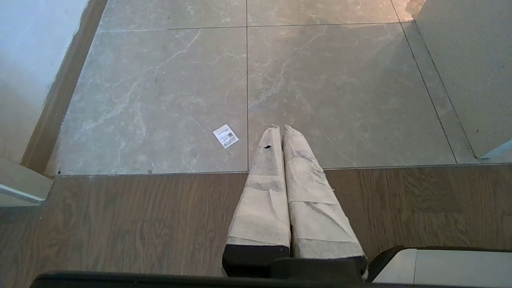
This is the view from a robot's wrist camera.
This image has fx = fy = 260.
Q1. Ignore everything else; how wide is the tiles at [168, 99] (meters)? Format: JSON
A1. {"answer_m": 0.582}

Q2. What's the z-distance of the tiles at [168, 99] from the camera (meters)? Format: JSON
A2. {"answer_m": 0.866}

